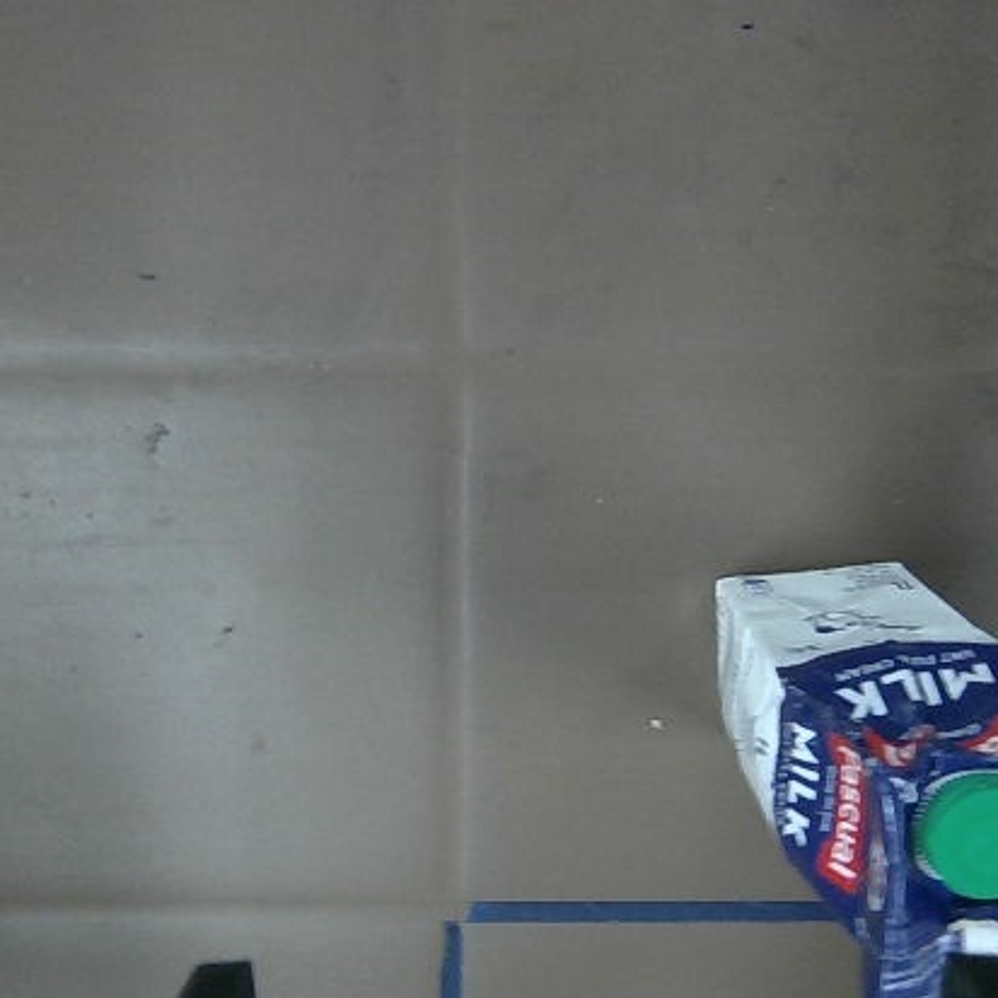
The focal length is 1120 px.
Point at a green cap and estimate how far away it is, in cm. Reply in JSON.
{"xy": [989, 834], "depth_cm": 27.6}
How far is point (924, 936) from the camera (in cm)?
28.5
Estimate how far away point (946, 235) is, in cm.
41.8
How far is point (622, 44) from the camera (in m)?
0.40
